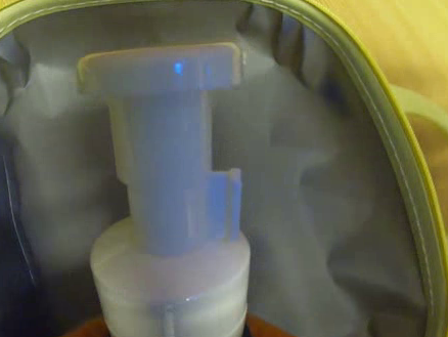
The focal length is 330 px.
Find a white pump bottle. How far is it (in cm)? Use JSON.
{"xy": [171, 255], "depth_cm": 9.2}
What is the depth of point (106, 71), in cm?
6.7
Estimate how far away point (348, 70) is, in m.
0.167
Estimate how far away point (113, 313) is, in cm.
9.6
